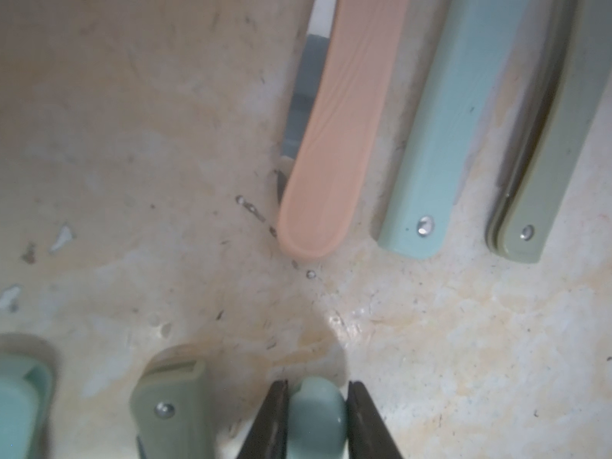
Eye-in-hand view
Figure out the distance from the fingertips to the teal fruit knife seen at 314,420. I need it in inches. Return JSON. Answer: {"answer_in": 0.7}
